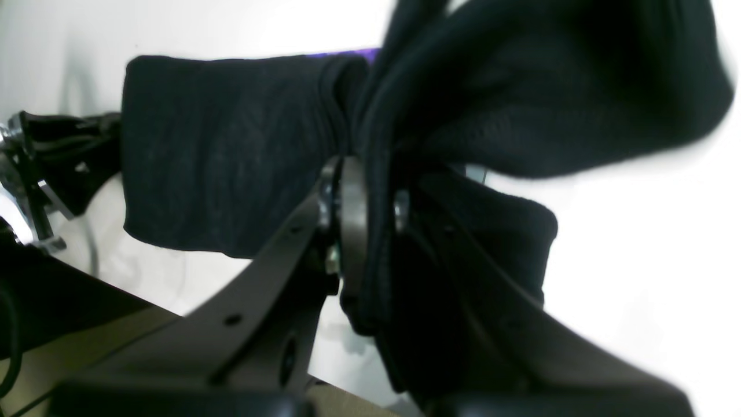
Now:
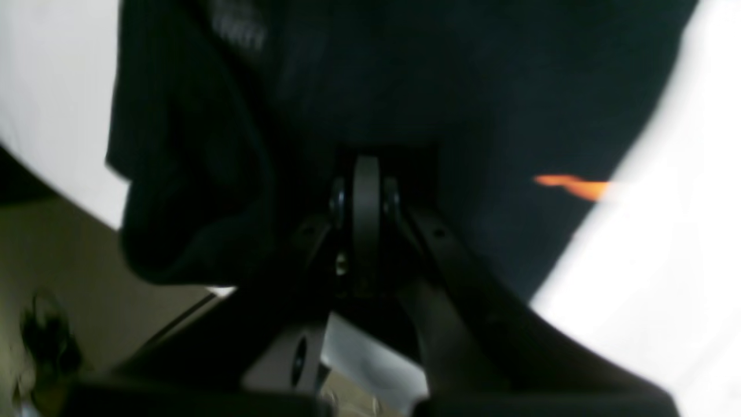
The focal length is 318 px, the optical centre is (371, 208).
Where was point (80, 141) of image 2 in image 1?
[99, 238]
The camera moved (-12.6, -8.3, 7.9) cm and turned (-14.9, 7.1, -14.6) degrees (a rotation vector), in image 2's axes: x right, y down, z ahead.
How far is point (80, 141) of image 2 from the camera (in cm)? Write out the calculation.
Match in image 1: (99, 238)
Lens distortion: small
Corrected for the turn = (99, 238) rotated by (14.9, -7.1, 14.6) degrees = (21, 66)
Parallax in y = 66 - 141 = -75 px
Pixels from centre = 66 - 208 = -142 px
Depth = (focal length * move down - pixels from centre * move ahead) / parallax = (318 * (-8.3) - (-142) * 7.9) / (-75) = (-2639.4 - (-1121.8)) / (-75) = -1517.6 / (-75) = 20.2 cm
